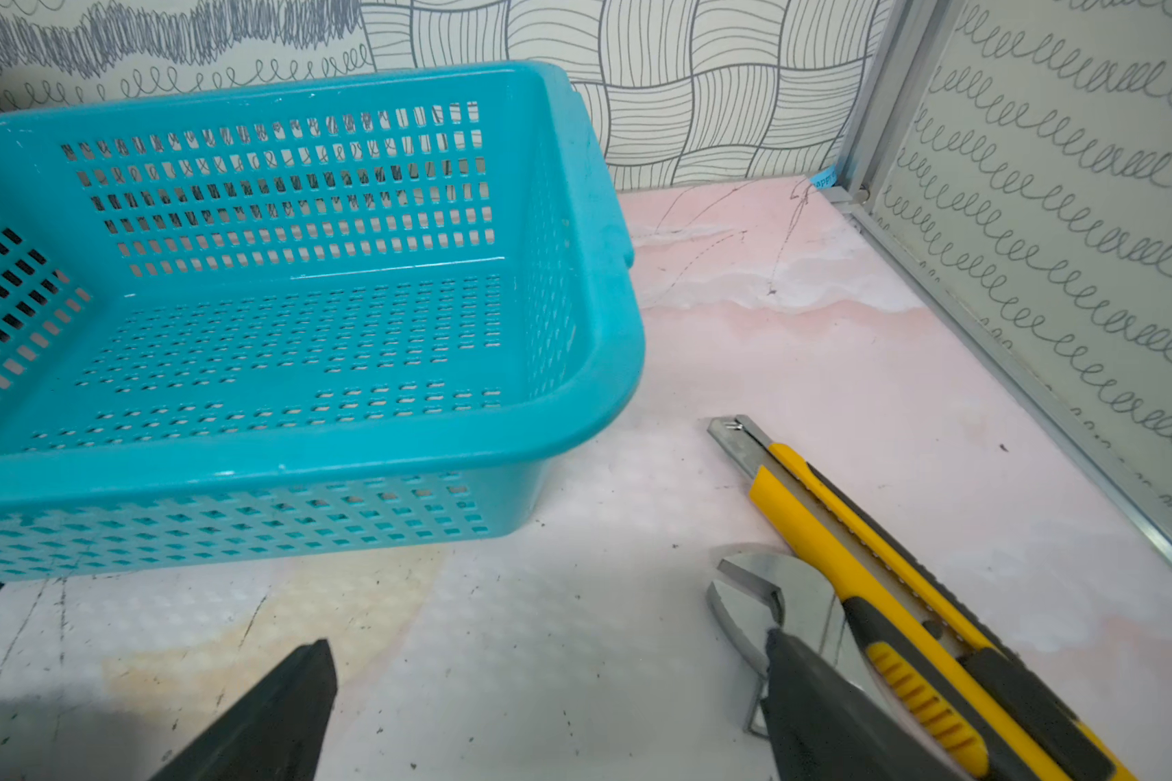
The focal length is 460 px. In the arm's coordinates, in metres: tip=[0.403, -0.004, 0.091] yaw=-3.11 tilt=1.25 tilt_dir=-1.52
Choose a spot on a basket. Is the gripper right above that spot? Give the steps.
Basket: pixel (266, 320)
Going straight down, the gripper lands at: (555, 748)
Error right in the picture ~ -0.181 m
Error up in the picture ~ 0.206 m
Picture right, in the arm's axes = (cos(yaw), sin(yaw)) = (cos(-3.11), sin(-3.11)) = (-1.000, -0.032)
Picture up, in the arm's axes = (-sin(yaw), cos(yaw)) = (0.032, -1.000)
Move = error right * picture right + error up * picture up = -0.181 * (-1.000, -0.032) + 0.206 * (0.032, -1.000) = (0.188, -0.200) m
New position = tip + move = (0.403, -0.004) + (0.188, -0.200) = (0.591, -0.204) m
Length of the move = sqrt(0.188**2 + (-0.200)**2) = 0.274 m
Lined up (within 0.02 m)? 0.274 >= 0.02, so no
